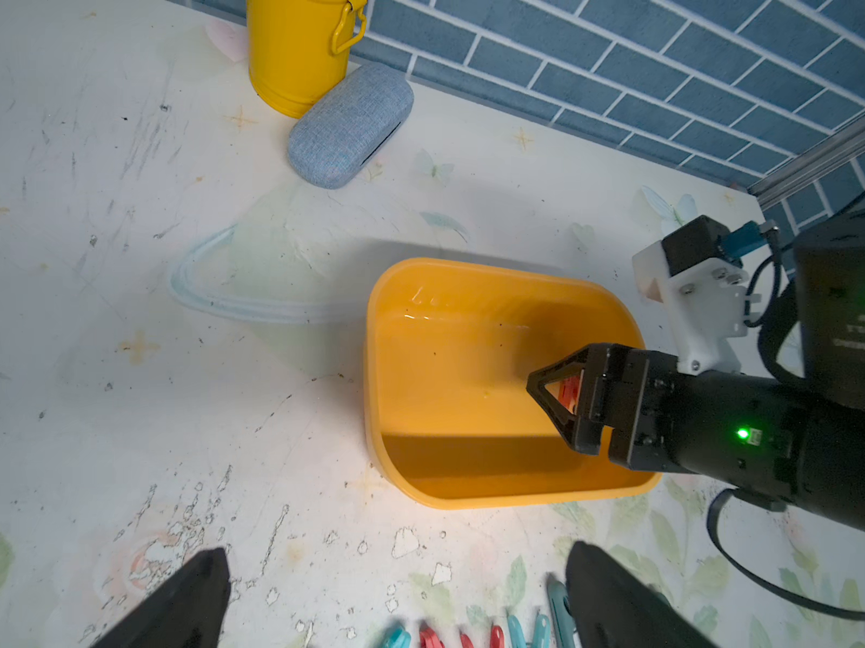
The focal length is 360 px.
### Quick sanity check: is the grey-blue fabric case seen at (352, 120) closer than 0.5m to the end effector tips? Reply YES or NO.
YES

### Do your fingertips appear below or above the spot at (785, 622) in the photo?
above

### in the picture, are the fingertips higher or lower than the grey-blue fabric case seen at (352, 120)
lower

